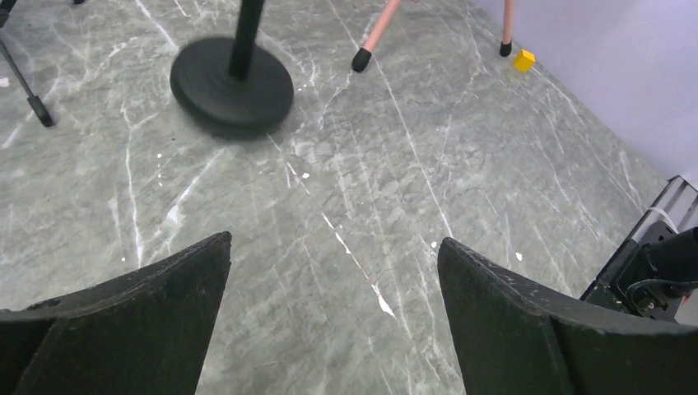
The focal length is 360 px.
(1) what's the forward distance to the tripod stand at column 37, row 107 from the fingertips along the gripper's axis
(1) 28.7 centimetres (2) 14.5 centimetres (3) 56.9 centimetres
Solution: 2
(2) L/R offset to the tripod stand at column 37, row 107 from the tips?
(1) 23.7 centimetres right (2) 23.7 centimetres left
Solution: 2
